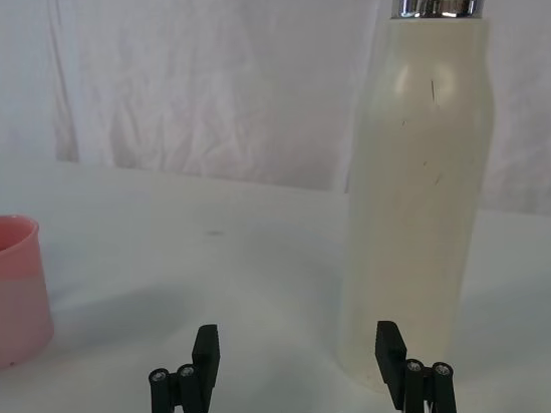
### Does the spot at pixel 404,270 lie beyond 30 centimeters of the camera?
no

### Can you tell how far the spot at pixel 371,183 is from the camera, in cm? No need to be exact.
~20 centimeters

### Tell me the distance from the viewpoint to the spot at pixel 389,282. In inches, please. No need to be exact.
~8 inches

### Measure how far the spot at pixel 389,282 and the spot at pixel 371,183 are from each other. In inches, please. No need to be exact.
~2 inches

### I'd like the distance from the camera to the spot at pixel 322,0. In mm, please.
~514 millimeters

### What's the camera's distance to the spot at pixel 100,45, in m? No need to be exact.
~0.65 meters

